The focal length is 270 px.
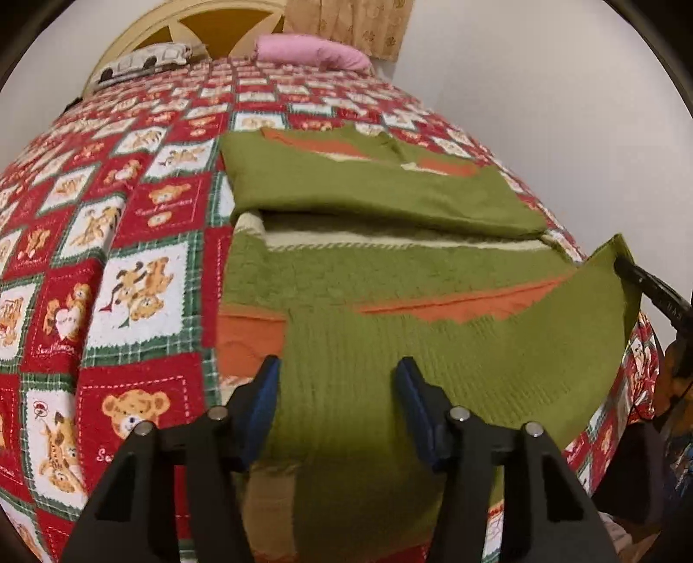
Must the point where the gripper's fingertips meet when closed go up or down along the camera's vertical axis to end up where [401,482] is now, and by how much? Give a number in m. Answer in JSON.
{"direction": "down", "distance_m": 0.043}

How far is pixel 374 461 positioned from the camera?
0.319 ft

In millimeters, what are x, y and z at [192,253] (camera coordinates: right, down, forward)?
(-98, -29, 160)

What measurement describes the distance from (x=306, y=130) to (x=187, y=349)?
0.333 meters

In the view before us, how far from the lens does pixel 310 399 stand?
0.355 feet

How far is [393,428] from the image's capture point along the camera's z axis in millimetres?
103

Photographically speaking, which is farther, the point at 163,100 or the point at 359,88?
the point at 359,88

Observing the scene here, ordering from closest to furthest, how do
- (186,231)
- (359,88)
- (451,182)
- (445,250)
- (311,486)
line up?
(311,486) < (186,231) < (445,250) < (451,182) < (359,88)

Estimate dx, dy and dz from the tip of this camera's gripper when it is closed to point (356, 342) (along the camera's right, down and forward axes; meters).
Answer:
(0.009, -0.012, 0.003)

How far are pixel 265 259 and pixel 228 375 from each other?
72 mm

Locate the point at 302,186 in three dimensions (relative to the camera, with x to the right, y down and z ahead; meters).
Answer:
(-0.025, -0.077, 0.175)

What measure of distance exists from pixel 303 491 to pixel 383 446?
3.9cm

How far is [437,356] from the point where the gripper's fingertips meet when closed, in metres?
0.055

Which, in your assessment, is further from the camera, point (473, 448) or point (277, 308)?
point (277, 308)

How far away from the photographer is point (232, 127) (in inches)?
11.65

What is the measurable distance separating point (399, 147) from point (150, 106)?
519 millimetres

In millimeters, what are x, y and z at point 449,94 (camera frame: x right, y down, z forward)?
(870, -1590, 1518)

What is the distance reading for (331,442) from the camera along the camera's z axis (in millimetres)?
99

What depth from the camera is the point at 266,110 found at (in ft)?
1.163

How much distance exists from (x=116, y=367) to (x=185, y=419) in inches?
2.07

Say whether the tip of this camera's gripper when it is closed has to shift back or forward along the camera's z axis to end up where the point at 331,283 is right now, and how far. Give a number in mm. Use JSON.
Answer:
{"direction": "forward", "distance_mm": 28}

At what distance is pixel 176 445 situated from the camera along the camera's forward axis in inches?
2.45

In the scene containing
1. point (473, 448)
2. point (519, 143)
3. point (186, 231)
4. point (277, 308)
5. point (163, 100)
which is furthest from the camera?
point (519, 143)

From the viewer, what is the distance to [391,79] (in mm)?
1437

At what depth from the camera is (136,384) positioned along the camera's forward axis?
10.5 centimetres

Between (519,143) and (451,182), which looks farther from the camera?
(519,143)

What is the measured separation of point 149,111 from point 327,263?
528 millimetres
